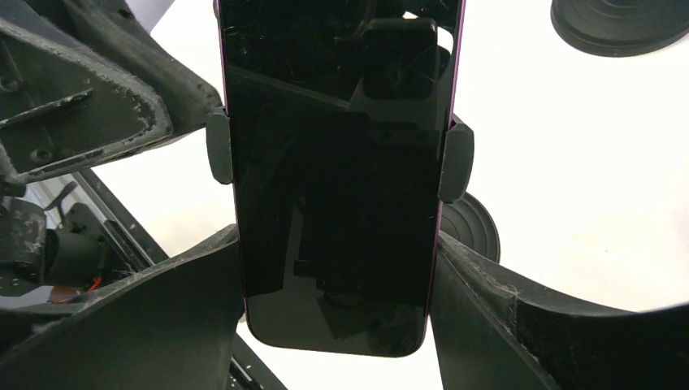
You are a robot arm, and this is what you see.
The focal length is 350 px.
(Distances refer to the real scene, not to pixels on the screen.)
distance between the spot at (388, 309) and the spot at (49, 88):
15cm
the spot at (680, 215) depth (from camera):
25cm
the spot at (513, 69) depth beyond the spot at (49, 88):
20cm
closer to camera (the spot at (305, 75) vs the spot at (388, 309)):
The spot at (305, 75)
